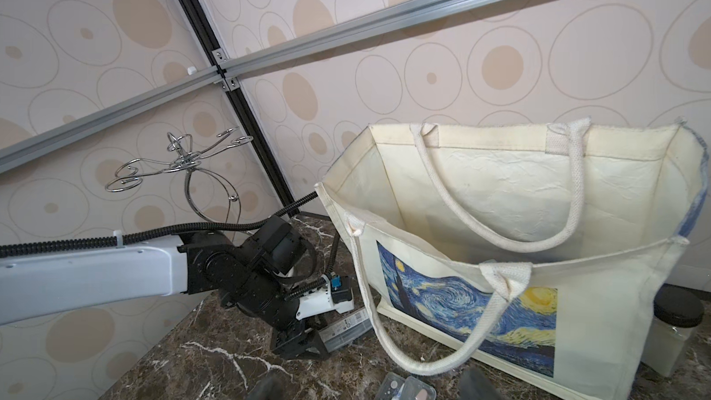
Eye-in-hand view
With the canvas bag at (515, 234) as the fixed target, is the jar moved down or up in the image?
Up
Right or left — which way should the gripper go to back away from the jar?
Left
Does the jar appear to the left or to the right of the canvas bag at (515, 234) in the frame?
Right
